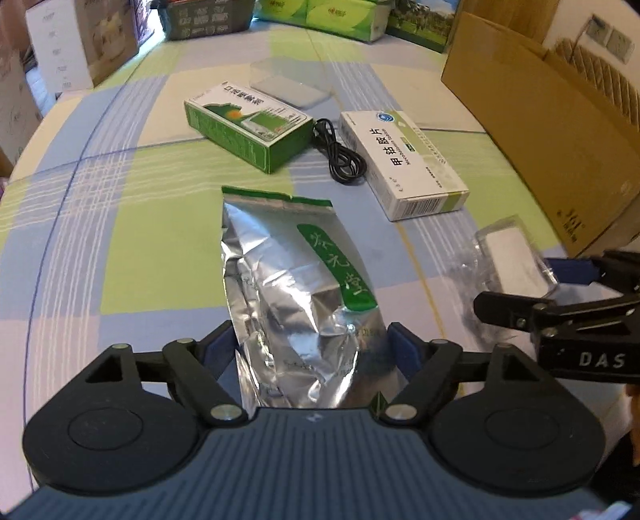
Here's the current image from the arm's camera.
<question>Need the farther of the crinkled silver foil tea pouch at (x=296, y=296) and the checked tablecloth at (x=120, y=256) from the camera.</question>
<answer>checked tablecloth</answer>
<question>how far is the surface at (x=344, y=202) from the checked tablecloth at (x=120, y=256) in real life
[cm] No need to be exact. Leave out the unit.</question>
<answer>17</answer>
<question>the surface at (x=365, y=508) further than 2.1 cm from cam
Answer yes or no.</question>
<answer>Yes.</answer>
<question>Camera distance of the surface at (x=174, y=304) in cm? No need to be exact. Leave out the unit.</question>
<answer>17</answer>
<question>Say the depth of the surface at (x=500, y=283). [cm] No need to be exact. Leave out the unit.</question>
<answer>15</answer>
